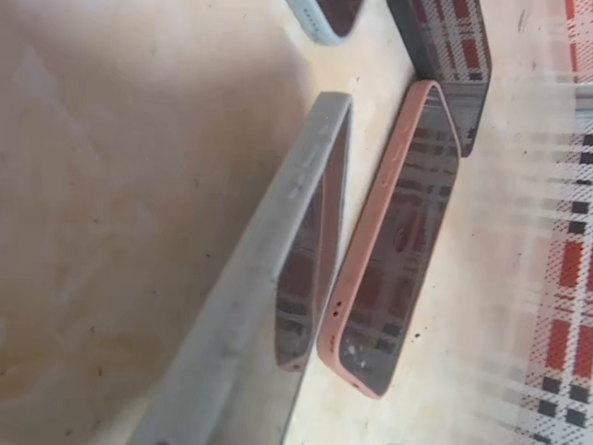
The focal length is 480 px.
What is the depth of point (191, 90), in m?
0.138
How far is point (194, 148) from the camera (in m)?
0.141
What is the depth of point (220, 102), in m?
0.148
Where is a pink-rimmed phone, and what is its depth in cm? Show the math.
Location: (374, 295)
Endpoints: (347, 380), (440, 88)
Span in the image = √((440 - 347)² + (380 - 88)²) = 306 px
Actual span ≈ 14.9 cm
Depth = focal length · actual span / span in the image = 480 · 14.9 / 306 = 23.4 cm
